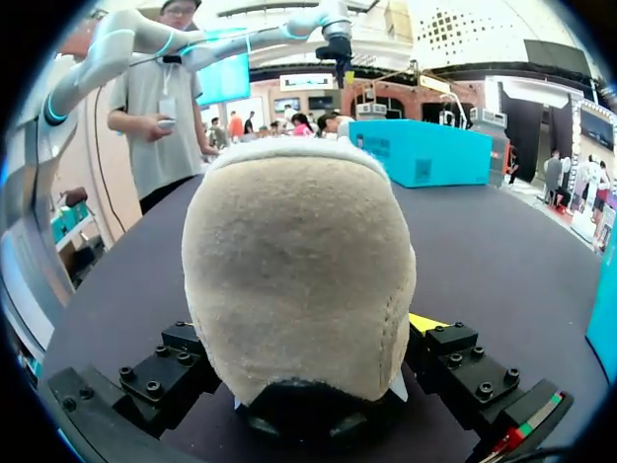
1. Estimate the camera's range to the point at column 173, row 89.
~0.60 m.
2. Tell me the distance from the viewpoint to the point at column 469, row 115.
~3.53 m.
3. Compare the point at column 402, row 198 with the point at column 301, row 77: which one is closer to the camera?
The point at column 402, row 198.
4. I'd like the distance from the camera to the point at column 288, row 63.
~4.60 m.
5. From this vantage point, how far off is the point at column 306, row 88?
~5.04 m.
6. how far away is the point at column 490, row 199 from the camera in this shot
~0.32 m.
